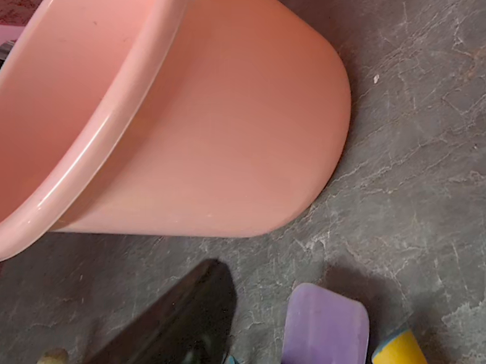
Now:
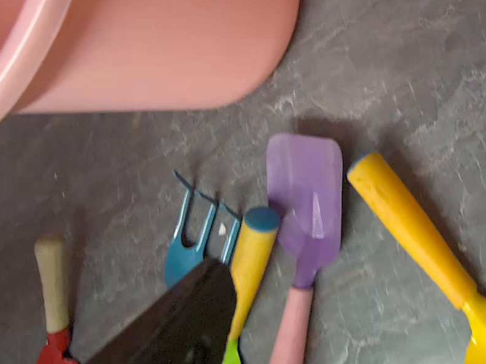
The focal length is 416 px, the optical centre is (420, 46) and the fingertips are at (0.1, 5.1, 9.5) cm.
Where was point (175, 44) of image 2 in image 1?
[217, 172]
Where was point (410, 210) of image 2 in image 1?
out of view
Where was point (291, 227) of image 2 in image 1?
out of view
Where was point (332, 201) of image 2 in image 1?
out of view
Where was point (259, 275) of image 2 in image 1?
out of view
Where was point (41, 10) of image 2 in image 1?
[98, 135]
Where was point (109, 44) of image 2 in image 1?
[156, 166]
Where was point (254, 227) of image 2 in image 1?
out of view
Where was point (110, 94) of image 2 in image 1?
[146, 216]
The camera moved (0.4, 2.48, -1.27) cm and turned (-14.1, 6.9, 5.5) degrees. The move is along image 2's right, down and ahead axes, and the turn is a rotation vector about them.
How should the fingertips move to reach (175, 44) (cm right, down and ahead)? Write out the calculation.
Match in image 1: (217, 172)
Lens distortion: small, but non-square pixels can throw off triangulation
Depth by eye ≈ 25.1 cm
Right of the camera = (x − centre x) × depth / focal length = (175 − 420) × 25.1 / 416 = -14.8 cm
Down from the camera = (y − centre y) × depth / focal length = (44 − 46) × 25.1 / 416 = -0.1 cm
From the fingertips = (right, down, depth) − fingertips = (-14.8, -0.1, 25.1) − (0.1, 5.1, 9.5) = (-14.9, -5.2, 15.6) cm
Would the fingertips close on that exact spot? no
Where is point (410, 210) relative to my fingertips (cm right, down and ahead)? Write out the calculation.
Match in image 1: out of view, so can't triangulate
Depth by eye ≈ 26.0 cm
Right of the camera ≈ -0.7 cm
Down from the camera ≈ 9.6 cm
From the fingertips = (right, down, depth) − fingertips = (-0.7, 9.6, 26.0) − (0.1, 5.1, 9.5) = (-0.8, 4.5, 16.5) cm
Would the fingertips close on that exact spot? no
